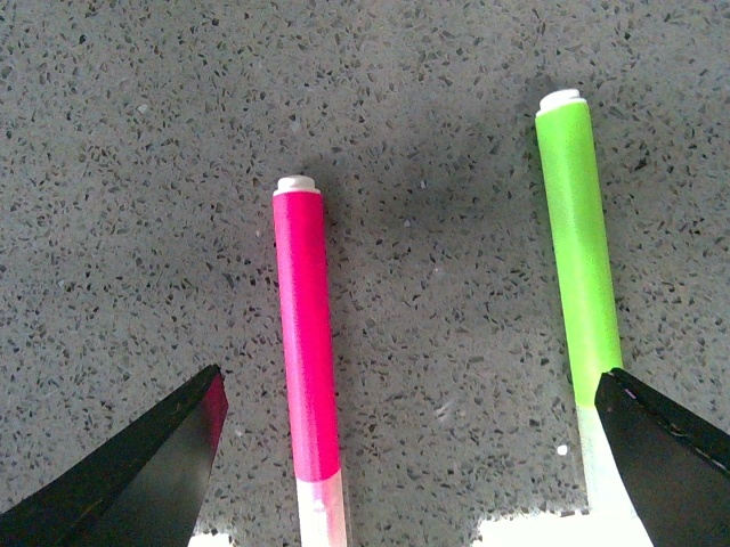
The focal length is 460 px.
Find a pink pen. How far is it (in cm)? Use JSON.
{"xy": [298, 199], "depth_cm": 13.8}
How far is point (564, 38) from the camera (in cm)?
14.2
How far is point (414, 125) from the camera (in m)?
0.147
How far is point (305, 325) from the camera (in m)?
0.141
